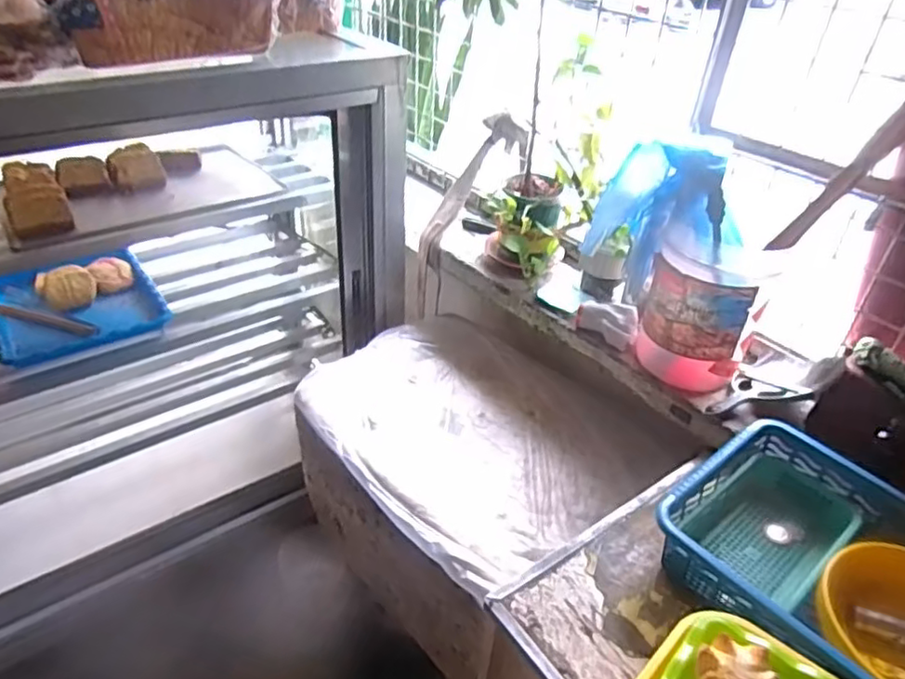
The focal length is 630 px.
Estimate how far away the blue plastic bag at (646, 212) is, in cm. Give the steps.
Endpoints: (638, 141), (638, 297)
Physical size ~ 20.2 cm
Size in pixels = 297 - 141 = 156 px
Distance from the camera = focal length * physical size / size in pixels = 630 * 20.2 / 156 = 81.6 cm
